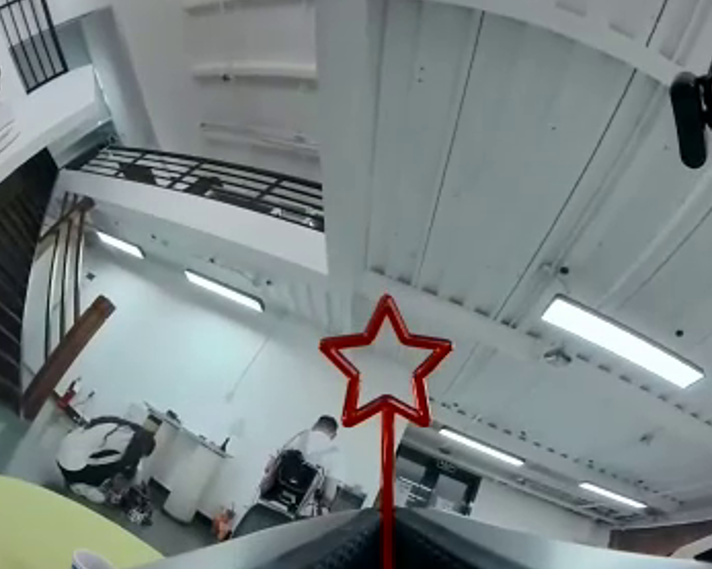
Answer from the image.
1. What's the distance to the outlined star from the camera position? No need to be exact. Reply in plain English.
The camera sees the outlined star at a depth of 3.3 meters.
